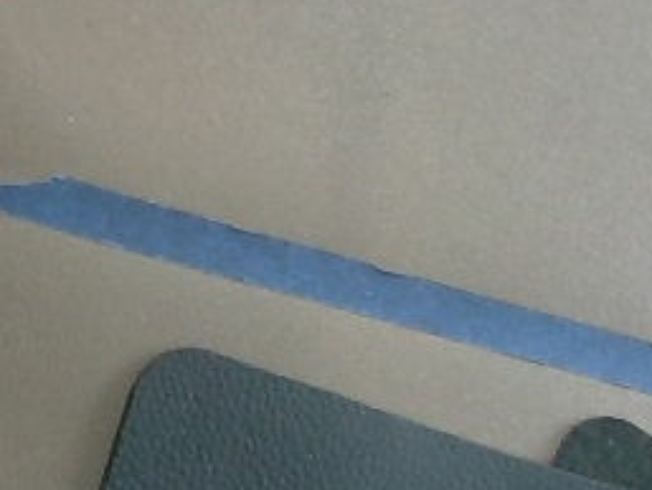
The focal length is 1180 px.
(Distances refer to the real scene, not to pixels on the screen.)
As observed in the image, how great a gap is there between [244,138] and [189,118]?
0.037 ft

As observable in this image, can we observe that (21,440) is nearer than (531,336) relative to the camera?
Yes

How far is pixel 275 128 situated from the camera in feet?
0.741

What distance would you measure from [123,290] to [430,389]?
0.061 m

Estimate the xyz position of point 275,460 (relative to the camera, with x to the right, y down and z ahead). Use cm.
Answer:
(-0.9, 3.9, 21.0)

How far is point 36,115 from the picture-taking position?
0.211 m

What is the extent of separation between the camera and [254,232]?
220 mm

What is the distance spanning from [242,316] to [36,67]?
5.9 cm

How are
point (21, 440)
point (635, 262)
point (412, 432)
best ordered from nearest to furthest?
point (21, 440) → point (412, 432) → point (635, 262)

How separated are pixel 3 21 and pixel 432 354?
101 mm

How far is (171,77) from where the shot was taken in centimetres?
22.1

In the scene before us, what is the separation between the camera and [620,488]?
0.746ft

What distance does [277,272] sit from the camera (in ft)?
0.721

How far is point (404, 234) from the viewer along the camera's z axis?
0.753 ft

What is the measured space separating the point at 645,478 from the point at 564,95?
0.077 metres

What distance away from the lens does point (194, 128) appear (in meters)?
0.220

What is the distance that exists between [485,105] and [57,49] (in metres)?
0.085

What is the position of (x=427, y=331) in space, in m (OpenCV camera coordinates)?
(0.019, 0.016, 0.227)

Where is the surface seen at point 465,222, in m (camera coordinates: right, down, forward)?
(0.027, -0.004, 0.234)

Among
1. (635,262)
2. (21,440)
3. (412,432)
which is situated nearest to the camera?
(21,440)

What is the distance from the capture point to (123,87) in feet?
0.715

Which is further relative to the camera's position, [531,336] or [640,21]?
[640,21]
